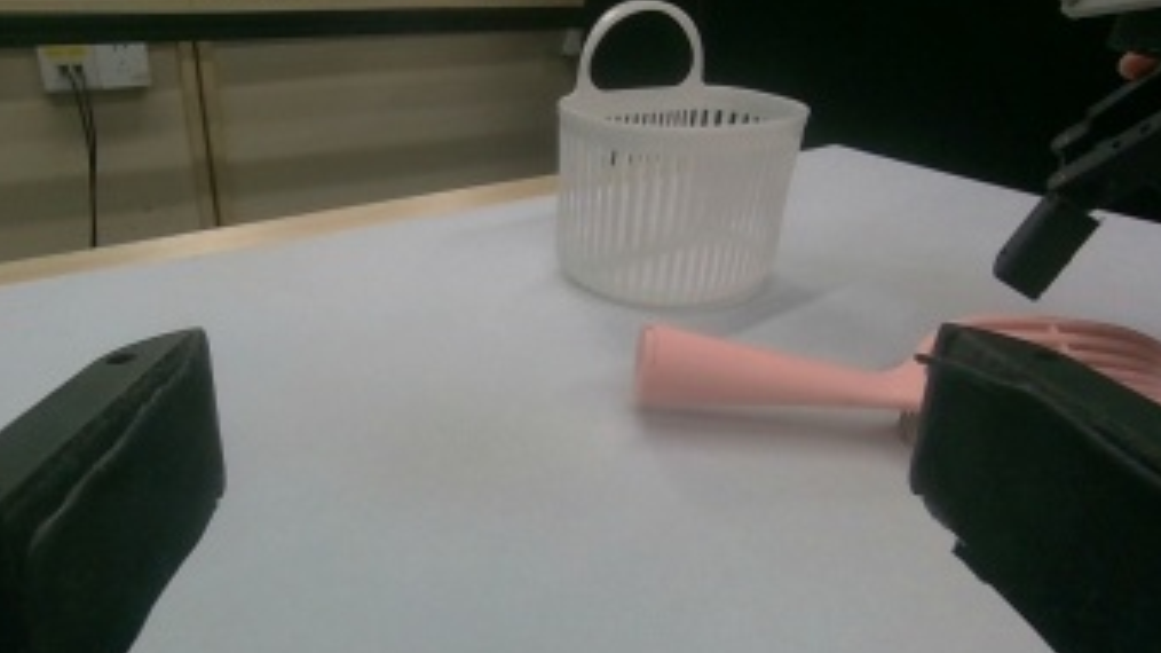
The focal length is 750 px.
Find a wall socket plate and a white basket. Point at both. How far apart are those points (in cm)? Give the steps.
Wall socket plate: pixel (108, 60), depth ~ 127.5 cm
White basket: pixel (674, 163), depth ~ 34.1 cm
Gap across the image ~ 82.8 cm
Depth gap = 127.5 - 34.1 = 93.4 cm
Straight-line distance = sqrt(gap across the image**2 + depth gap**2) = sqrt(82.8**2 + 93.4**2) = 124.8 cm
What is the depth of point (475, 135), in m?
1.789
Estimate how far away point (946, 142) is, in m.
0.993
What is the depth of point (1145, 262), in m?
0.464
